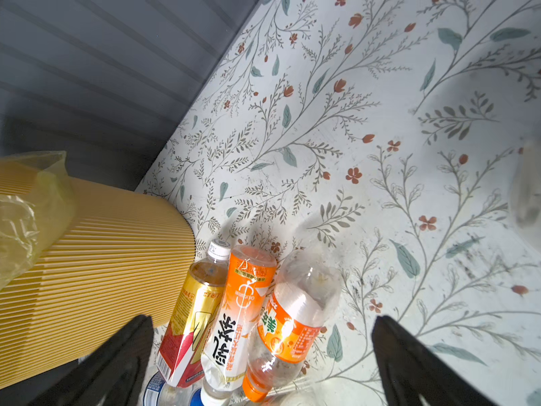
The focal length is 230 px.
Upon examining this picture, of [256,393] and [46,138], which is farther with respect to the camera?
[46,138]

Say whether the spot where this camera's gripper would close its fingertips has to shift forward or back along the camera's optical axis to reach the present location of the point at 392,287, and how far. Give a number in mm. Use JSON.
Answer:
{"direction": "forward", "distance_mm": 124}

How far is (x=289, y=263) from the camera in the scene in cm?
28.7

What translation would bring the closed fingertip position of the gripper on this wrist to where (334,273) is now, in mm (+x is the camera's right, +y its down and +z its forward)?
(74, 23, 157)

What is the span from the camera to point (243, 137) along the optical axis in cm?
36.0

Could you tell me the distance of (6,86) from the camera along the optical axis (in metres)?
0.331

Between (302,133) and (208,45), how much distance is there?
282 millimetres

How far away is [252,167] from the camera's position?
1.121ft

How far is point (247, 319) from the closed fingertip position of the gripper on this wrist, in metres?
0.190

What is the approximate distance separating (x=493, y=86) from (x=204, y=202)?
0.376 meters

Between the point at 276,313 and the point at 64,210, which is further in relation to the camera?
the point at 64,210

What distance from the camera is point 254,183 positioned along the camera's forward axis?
1.102 feet

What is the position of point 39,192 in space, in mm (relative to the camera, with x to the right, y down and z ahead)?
(-232, -10, 220)

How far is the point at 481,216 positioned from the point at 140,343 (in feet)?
0.804

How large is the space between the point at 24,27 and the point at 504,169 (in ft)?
1.866

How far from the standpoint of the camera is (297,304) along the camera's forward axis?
217 millimetres

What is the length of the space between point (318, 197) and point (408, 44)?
17.2cm

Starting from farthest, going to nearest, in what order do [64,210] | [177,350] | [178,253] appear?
[178,253]
[177,350]
[64,210]

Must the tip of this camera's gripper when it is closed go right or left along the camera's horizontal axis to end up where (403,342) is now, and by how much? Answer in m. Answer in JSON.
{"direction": "right", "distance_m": 0.048}

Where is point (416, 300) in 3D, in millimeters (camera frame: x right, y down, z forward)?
(129, 81, 207)

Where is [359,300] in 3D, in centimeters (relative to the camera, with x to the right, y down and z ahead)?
(9.0, 9.2, 23.5)

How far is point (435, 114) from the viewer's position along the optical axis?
0.214 metres

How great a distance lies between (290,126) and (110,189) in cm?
30.4

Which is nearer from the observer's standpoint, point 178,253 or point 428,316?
point 428,316

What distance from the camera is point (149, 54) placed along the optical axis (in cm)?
38.9

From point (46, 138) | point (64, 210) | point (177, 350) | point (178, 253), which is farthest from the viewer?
point (46, 138)

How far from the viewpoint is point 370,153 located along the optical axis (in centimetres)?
24.3
